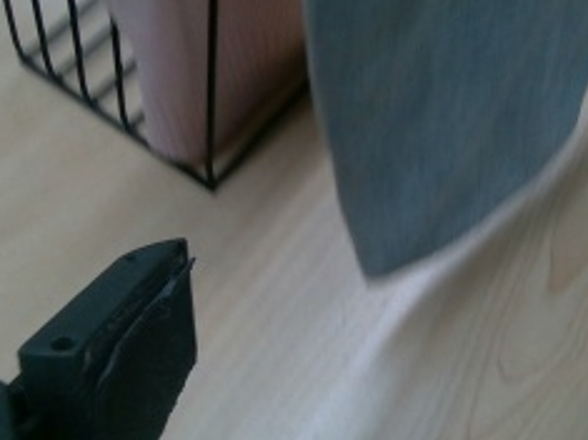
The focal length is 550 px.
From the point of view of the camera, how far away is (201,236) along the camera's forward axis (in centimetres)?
25.8

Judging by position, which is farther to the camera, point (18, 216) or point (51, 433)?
point (18, 216)

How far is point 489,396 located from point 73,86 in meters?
0.272

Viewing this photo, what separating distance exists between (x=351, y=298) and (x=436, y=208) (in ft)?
0.227

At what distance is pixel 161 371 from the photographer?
0.086m

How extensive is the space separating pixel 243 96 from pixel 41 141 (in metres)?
0.120

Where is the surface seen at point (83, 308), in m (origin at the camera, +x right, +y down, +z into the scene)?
(-0.028, 0.012, 0.076)

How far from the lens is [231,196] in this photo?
0.870 feet

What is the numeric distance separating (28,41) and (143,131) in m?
0.113

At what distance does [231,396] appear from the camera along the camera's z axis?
0.726 ft

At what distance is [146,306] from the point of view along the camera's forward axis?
0.270 ft

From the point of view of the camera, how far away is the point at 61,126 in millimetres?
306

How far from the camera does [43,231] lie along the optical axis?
0.276 metres

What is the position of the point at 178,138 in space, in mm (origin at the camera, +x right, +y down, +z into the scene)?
(-52, -37, 255)

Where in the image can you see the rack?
(121, 76)

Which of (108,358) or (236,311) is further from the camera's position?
(236,311)

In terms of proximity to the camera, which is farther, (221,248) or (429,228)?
(221,248)

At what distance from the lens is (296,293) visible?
236 mm
